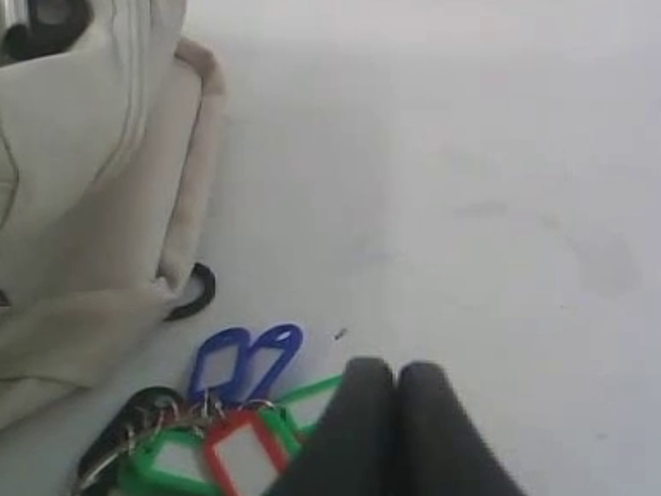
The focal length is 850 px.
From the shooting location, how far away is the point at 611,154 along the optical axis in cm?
46.1

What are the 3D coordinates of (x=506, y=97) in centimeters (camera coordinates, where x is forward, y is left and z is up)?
(51.7, -11.0, 9.4)

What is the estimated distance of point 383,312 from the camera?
0.372 m

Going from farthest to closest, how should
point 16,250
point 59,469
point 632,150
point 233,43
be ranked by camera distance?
point 233,43
point 632,150
point 59,469
point 16,250

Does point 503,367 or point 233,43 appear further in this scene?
point 233,43

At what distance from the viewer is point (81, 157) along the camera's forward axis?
270 mm

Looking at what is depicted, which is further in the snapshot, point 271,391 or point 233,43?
point 233,43

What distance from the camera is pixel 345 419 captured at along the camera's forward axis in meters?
0.098

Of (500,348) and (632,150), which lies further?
(632,150)

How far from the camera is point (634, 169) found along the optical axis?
0.448m

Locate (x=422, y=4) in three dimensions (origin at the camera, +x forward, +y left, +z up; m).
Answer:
(0.641, -0.071, 0.188)

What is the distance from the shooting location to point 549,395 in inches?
13.00

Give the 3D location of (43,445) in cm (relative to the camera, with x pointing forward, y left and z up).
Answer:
(32.8, 10.5, -7.2)

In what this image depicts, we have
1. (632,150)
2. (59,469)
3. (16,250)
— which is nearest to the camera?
(16,250)

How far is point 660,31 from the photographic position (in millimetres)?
584

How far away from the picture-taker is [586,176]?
446mm

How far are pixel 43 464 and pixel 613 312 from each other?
0.234 m

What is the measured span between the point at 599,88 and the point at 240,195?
0.241m

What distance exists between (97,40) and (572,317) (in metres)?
0.221

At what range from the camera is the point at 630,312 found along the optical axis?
1.190 ft

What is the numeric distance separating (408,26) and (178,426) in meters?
0.388

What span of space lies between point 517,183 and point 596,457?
6.90 inches

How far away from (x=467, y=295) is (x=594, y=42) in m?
0.283
